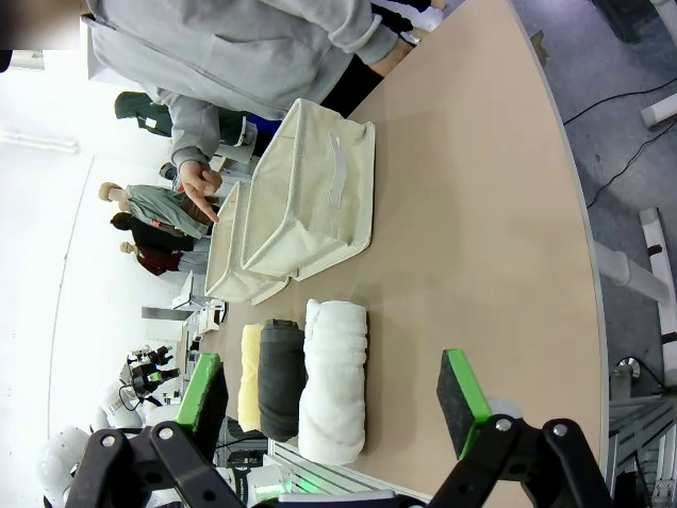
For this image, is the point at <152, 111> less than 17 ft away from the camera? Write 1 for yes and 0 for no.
1
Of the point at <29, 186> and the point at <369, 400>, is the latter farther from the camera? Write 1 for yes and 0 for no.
0
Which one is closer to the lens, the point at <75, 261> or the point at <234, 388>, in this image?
point at <234, 388>
